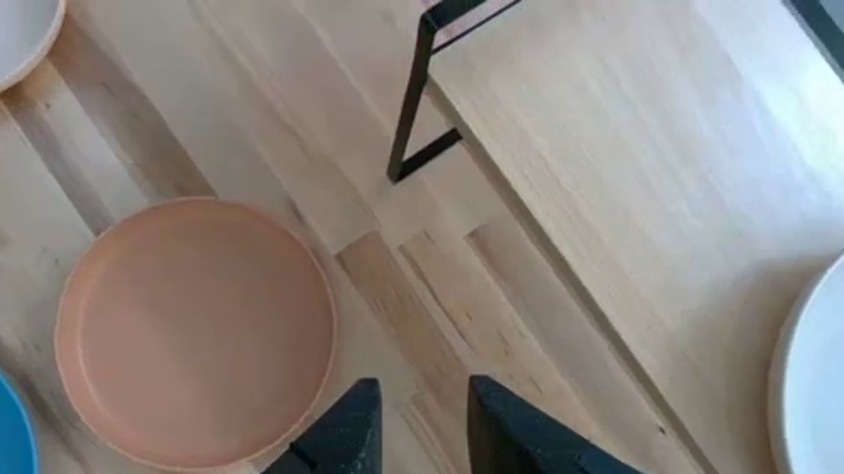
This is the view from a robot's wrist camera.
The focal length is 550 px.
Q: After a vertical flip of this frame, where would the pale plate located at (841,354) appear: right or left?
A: Right.
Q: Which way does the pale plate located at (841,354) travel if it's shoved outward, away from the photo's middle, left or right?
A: Right.
